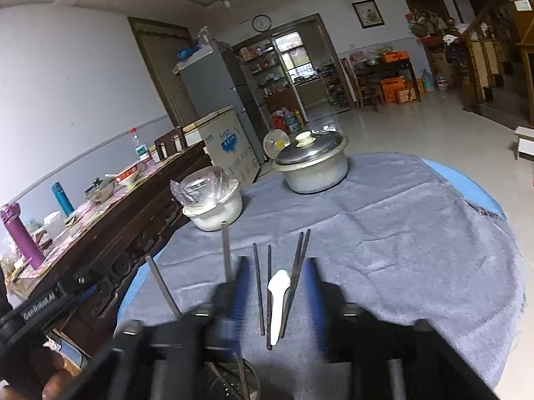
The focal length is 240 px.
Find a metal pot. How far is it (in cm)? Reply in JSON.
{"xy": [313, 164], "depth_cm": 57.2}
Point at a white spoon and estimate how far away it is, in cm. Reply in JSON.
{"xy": [280, 282], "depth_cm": 39.3}
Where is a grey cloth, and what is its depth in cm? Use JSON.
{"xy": [405, 246], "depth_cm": 35.1}
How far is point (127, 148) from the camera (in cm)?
181.0
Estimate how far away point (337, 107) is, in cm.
466.3
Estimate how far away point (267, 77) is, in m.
4.435
